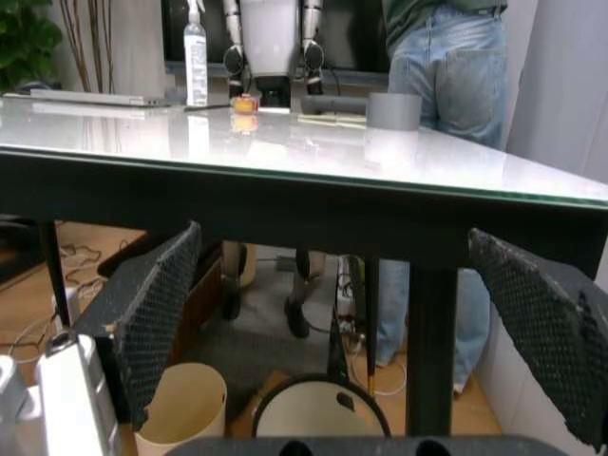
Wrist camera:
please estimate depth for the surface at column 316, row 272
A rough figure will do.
109 centimeters
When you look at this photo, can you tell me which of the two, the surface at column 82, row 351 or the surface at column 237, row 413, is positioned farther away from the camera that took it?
The surface at column 237, row 413
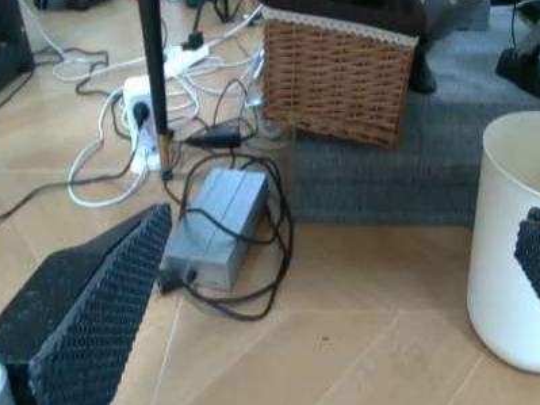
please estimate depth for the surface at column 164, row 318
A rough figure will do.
77 centimeters
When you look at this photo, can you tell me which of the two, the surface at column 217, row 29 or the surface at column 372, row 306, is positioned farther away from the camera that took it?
The surface at column 217, row 29
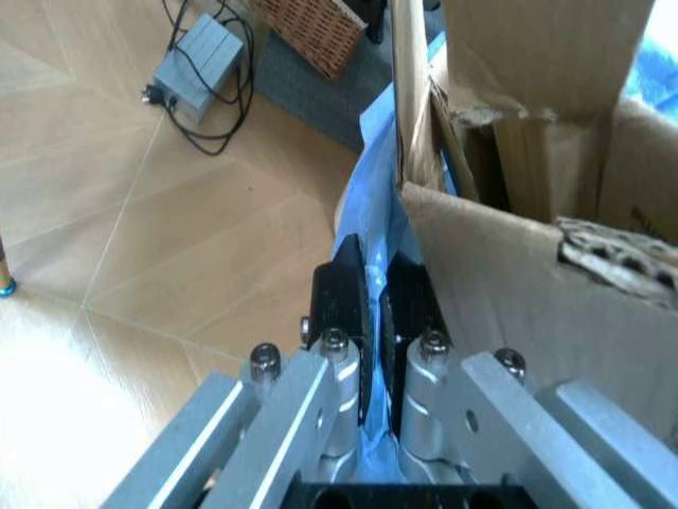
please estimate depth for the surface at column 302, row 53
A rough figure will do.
98 centimeters
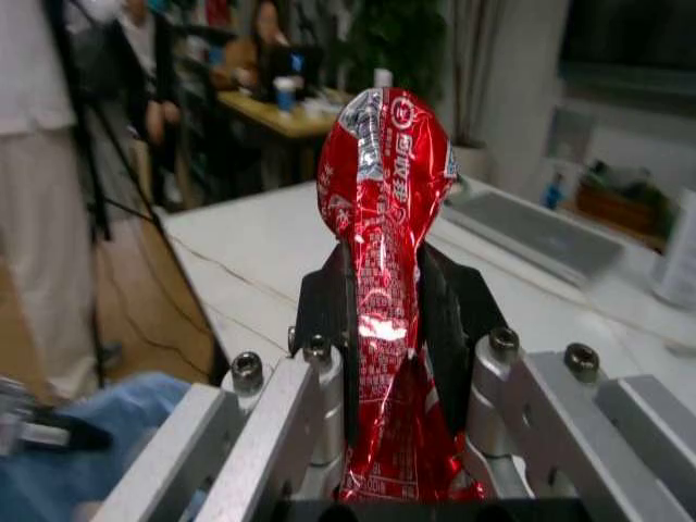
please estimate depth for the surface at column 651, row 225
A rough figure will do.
176 centimeters
